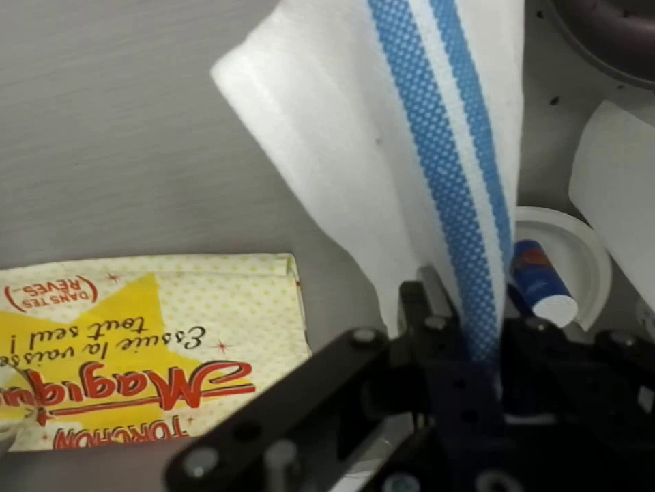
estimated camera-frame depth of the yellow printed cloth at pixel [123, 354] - 58.9 cm
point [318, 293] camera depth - 54.2 cm
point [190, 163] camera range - 46.2 cm
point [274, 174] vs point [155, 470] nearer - point [274, 174]
